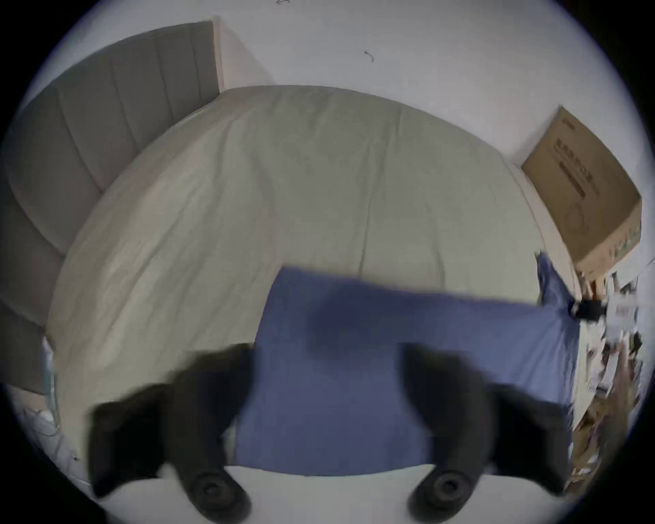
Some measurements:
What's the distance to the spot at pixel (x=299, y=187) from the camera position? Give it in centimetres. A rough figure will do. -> About 24 centimetres.
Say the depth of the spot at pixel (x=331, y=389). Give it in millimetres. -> The camera is 138 millimetres from the spot at pixel (x=331, y=389).
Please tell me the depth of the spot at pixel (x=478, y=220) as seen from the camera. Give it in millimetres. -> Close to 262 millimetres.
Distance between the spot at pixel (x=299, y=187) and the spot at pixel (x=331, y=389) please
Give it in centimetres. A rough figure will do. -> About 23 centimetres.
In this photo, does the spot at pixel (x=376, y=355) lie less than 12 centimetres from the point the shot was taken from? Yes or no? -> no
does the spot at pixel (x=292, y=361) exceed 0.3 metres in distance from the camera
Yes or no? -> no
